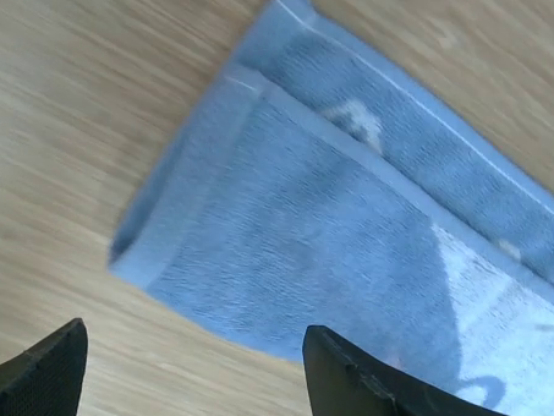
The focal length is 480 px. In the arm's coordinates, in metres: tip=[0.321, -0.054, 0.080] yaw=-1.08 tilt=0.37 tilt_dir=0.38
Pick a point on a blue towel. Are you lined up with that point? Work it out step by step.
Blue towel: pixel (322, 193)
Spot straight below the gripper: (193, 238)
Error right in the image ≈ 0.055 m
Error up in the image ≈ 0.020 m
Image right, in the arm's axes = (cos(yaw), sin(yaw)) = (cos(-1.08), sin(-1.08)) = (0.471, -0.882)
Image up, in the arm's axes = (-sin(yaw), cos(yaw)) = (0.882, 0.471)
Move = error right × image right + error up × image up = 0.055 × (0.471, -0.882) + 0.020 × (0.882, 0.471) = (0.044, -0.039) m
Target = tip + move = (0.321, -0.054) + (0.044, -0.039) = (0.365, -0.093) m
Length of the move = √(0.044² + (-0.039)²) = 0.059 m
Lined up (within 0.02 m)? 0.059 ≥ 0.02, so no
